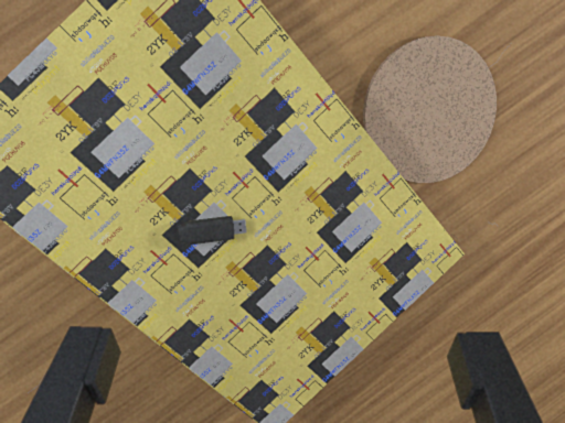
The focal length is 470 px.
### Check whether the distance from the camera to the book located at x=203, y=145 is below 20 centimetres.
nope

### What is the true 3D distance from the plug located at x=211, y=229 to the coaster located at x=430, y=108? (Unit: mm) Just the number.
163

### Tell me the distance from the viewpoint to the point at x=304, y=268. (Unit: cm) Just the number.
27.6

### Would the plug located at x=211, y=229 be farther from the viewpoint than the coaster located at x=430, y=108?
nope

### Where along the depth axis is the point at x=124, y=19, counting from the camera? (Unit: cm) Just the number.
22.3

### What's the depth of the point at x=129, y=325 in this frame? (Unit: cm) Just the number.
29.8

